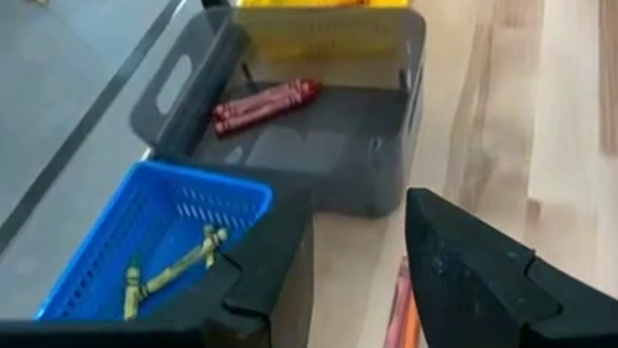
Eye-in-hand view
Measured at the fingertips, my distance to the grey bin seen at x=274, y=130 is 0.341 m.
In the left-right direction, the blue bin seen at x=169, y=247 is displaced from the claw by 0.117 m left.
